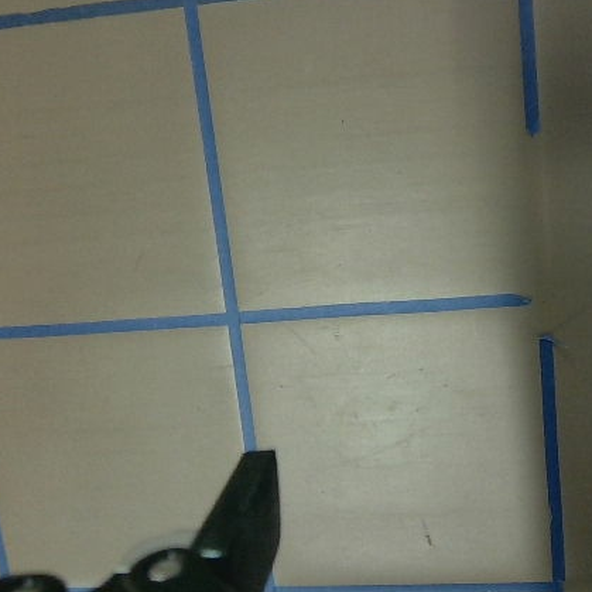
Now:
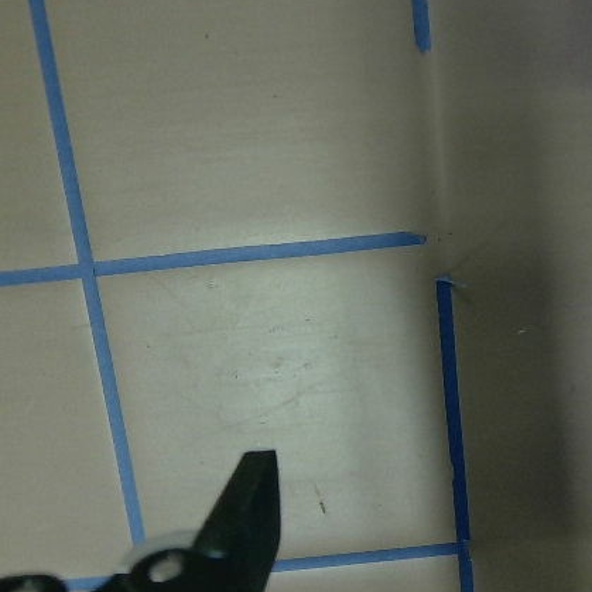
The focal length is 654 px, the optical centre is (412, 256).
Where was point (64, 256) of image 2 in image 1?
[214, 305]
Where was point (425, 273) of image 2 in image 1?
[530, 332]
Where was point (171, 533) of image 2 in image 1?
[293, 553]
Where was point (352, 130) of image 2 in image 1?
[467, 202]
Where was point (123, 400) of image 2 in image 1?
[258, 433]
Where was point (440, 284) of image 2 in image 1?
[543, 342]
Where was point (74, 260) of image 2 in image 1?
[222, 309]
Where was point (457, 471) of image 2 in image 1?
[554, 515]
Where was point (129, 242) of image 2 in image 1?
[269, 296]
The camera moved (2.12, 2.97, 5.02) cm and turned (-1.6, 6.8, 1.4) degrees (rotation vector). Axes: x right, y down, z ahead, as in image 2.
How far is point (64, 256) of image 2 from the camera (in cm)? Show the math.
Match in image 1: (214, 305)
Lens distortion: small
Without the rotation = (214, 305) rotated by (1.6, -6.8, -1.4) degrees = (127, 294)
Disparity in x = 127 − 64 = 63 px
Pixels from centre = 127 − 412 = -285 px
Depth = (focal length × move right − pixels from centre × move ahead) / disparity = (654 × 2.12 − (-285) × 5.02) / 63 = (1386.48 − (-1430.7)) / 63 = 2817.18 / 63 = 44.7 cm
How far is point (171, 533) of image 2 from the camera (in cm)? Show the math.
Match in image 1: (293, 553)
Lens distortion: small
Without the rotation = (293, 553) rotated by (1.6, -6.8, -1.4) degrees = (220, 543)
Disparity in x = 220 − 171 = 49 px
Pixels from centre = 220 − 412 = -192 px
Depth = (focal length × move right − pixels from centre × move ahead) / disparity = (654 × 2.12 − (-192) × 5.02) / 49 = (1386.48 − (-963.84)) / 49 = 2350.32 / 49 = 48.0 cm
